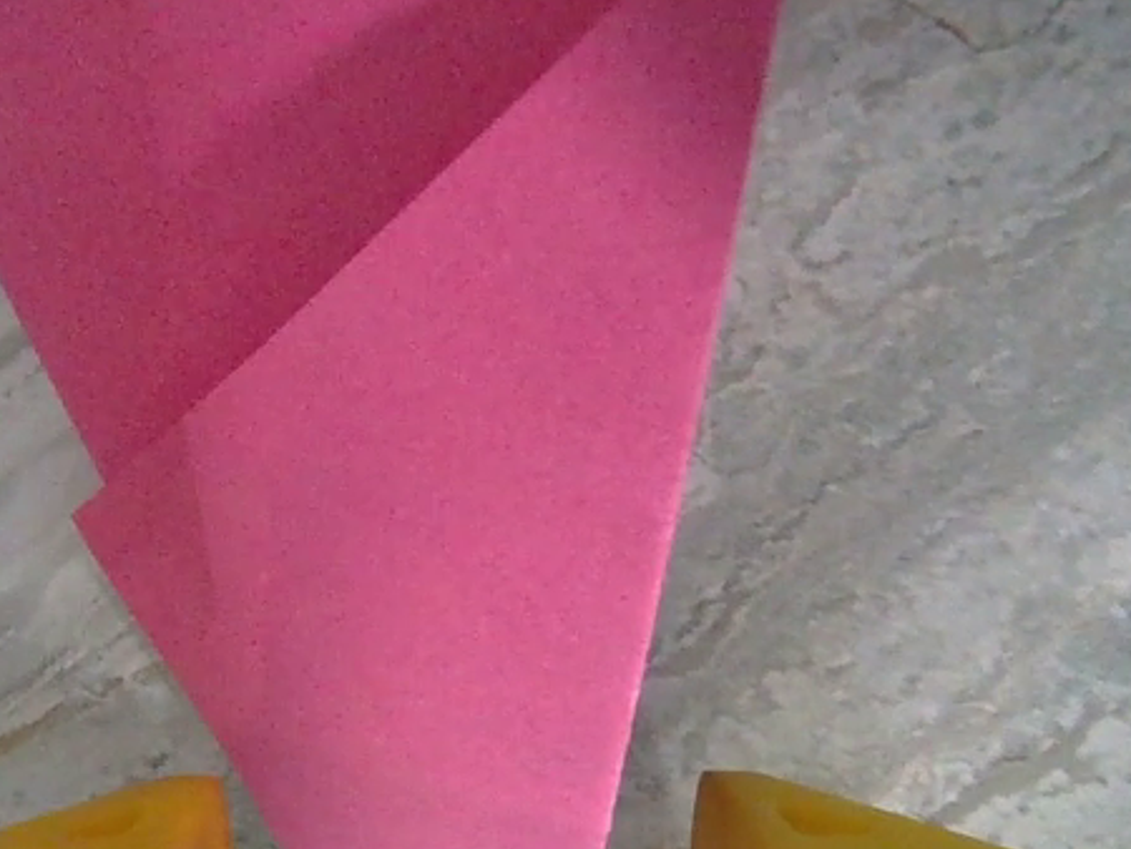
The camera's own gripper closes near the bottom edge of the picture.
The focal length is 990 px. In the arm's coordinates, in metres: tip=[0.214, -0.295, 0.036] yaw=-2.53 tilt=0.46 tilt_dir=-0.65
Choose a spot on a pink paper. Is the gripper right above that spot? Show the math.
Pink paper: pixel (456, 360)
Spot straight below the gripper: (481, 768)
Gap right in the image ≈ -0.002 m
Gap up in the image ≈ 0.046 m
Image right, in the arm's axes = (cos(yaw), sin(yaw)) = (cos(-2.53), sin(-2.53)) = (-0.819, -0.574)
Image up, in the arm's axes = (-sin(yaw), cos(yaw)) = (0.574, -0.819)
Move = gap right × image right + gap up × image up = -0.002 × (-0.819, -0.574) + 0.046 × (0.574, -0.819) = (0.028, -0.037) m
New position = tip + move = (0.214, -0.295) + (0.028, -0.037) = (0.242, -0.332) m
Length of the move = √(0.028² + (-0.037)²) = 0.046 m
Lined up (within 0.02 m)? 0.046 ≥ 0.02, so no
